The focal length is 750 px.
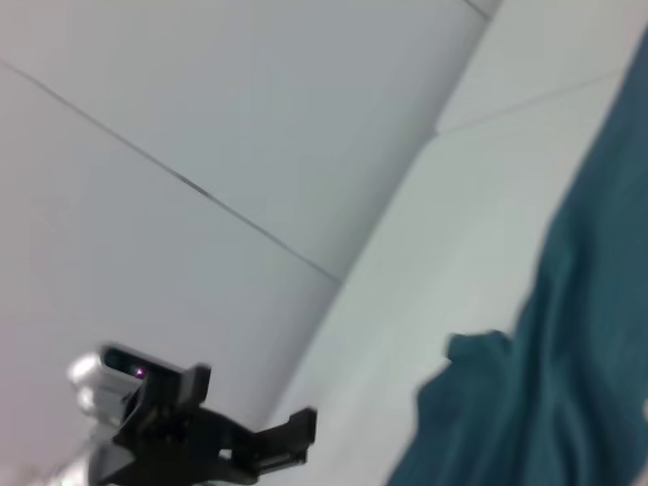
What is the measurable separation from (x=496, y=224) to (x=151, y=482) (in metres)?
0.348

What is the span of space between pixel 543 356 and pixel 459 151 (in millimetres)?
381

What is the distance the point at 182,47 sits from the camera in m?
0.900

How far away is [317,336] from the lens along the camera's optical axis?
2.943 feet

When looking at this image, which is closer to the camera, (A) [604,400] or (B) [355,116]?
(A) [604,400]

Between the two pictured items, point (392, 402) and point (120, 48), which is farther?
point (120, 48)

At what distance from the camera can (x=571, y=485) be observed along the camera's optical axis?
0.399 m

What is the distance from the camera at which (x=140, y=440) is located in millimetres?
467

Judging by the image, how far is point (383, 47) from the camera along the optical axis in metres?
0.969

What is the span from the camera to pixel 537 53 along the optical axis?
761mm

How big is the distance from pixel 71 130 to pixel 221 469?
1.751 ft

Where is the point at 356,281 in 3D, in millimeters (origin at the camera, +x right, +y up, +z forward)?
(38, -45, 877)

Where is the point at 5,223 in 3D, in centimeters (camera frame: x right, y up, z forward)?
(-37.0, 2.3, 87.2)

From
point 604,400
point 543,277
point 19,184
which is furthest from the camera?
point 19,184

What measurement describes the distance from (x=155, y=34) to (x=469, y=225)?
17.86 inches

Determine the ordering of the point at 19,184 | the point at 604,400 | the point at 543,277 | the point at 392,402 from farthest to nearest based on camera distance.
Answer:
the point at 19,184, the point at 392,402, the point at 543,277, the point at 604,400

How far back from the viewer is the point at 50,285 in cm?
89.6

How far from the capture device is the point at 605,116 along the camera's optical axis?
1.852 ft

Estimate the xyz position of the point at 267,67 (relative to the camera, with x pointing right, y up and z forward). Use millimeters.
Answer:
(-70, 219, 931)

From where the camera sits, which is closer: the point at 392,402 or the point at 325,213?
the point at 392,402

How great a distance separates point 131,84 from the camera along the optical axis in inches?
35.04

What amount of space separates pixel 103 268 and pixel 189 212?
0.124 m
